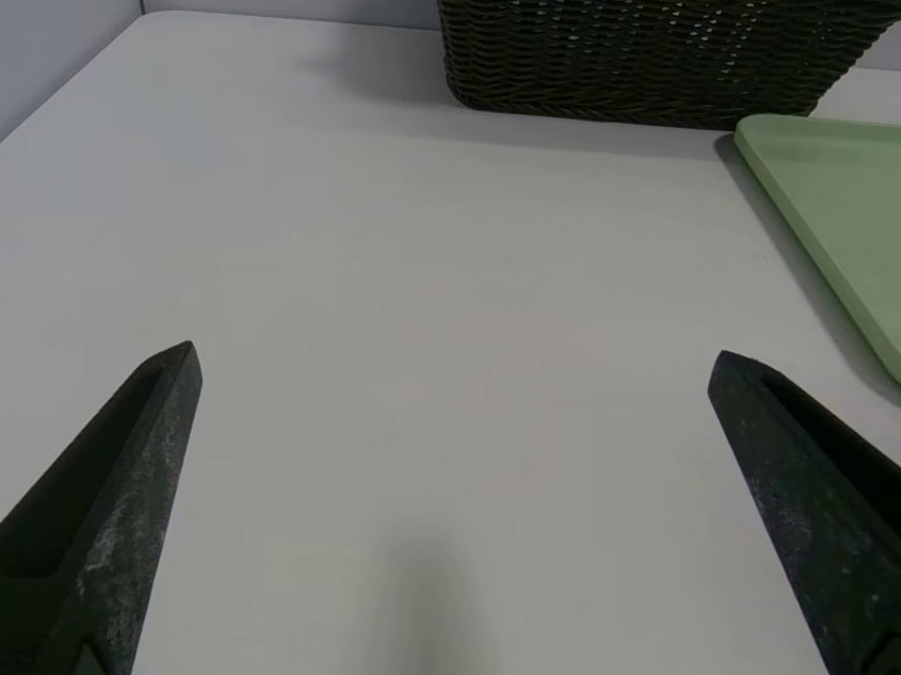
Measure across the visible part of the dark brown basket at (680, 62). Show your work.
True size: about 24.0 cm
Edges: (446, 64), (852, 64)
Size in the image = 852 - 446 = 406 px
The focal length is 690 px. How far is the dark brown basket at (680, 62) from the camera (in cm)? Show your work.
Distance = focal length * true size / size in the image = 690 * 24.0 / 406 = 40.8 cm
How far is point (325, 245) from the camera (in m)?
0.321
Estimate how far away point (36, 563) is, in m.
0.076
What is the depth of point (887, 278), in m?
0.323
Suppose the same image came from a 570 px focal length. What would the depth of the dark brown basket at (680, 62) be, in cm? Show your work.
Distance = focal length * true size / size in the image = 570 * 24.0 / 406 = 33.7 cm
